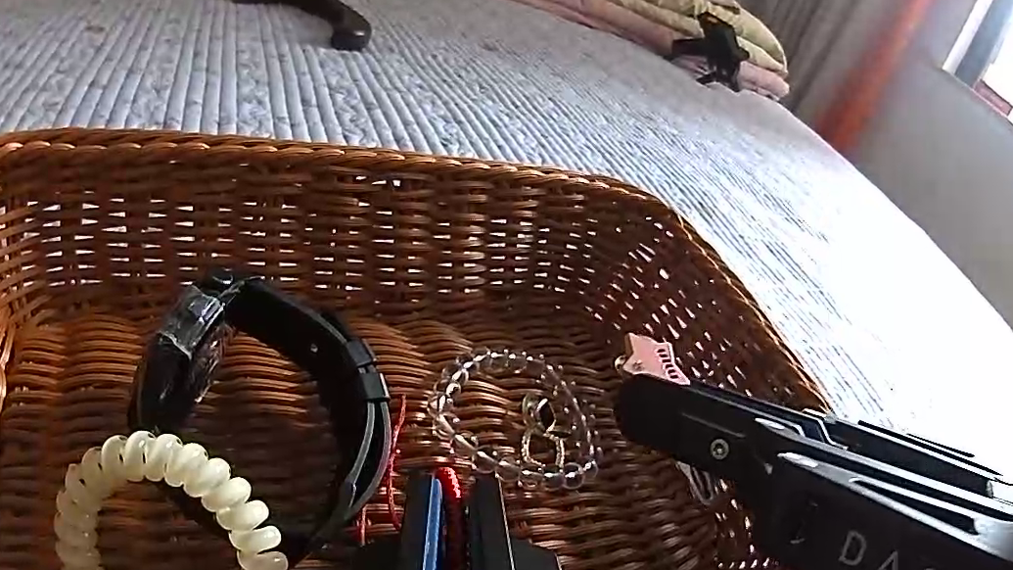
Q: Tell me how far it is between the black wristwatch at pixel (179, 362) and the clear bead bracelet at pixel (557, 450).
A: approx. 12 cm
